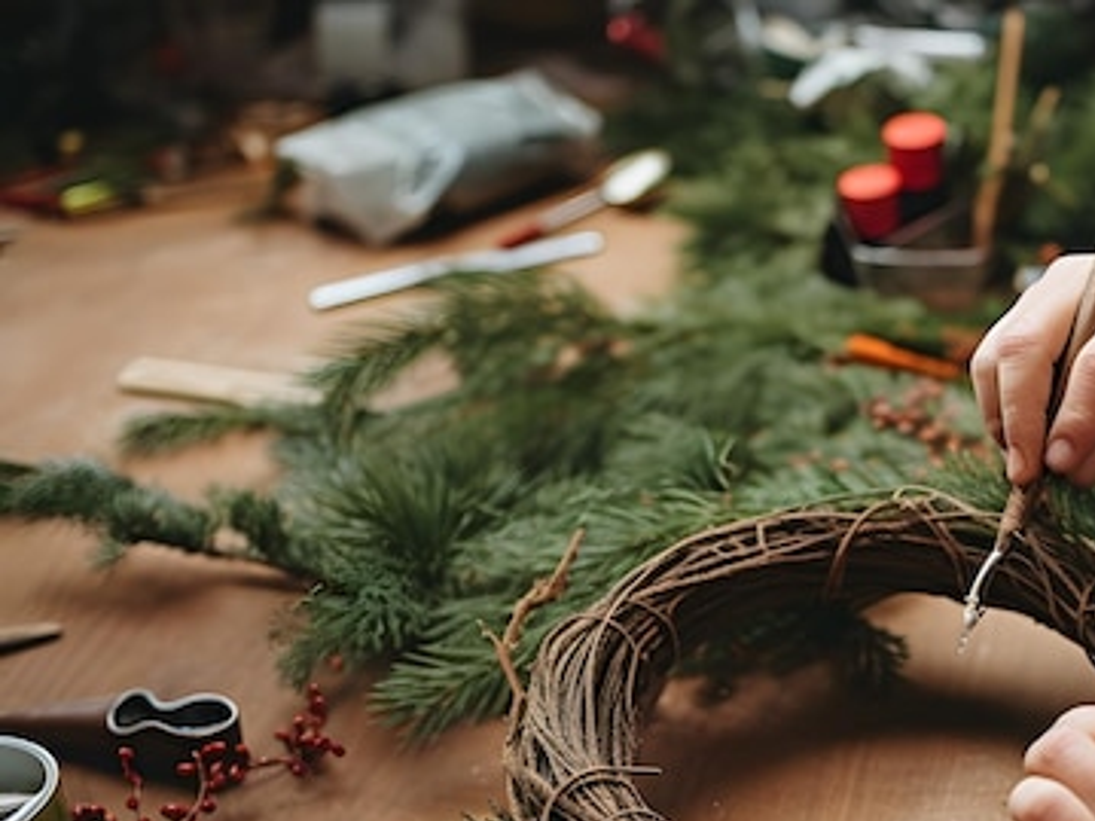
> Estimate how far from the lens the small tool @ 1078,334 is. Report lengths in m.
1.075 metres
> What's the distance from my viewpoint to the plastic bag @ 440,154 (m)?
1.496 metres
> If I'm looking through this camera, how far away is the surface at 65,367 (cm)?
137.4 centimetres
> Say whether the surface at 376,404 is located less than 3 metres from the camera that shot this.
yes
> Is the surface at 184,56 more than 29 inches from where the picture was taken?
yes
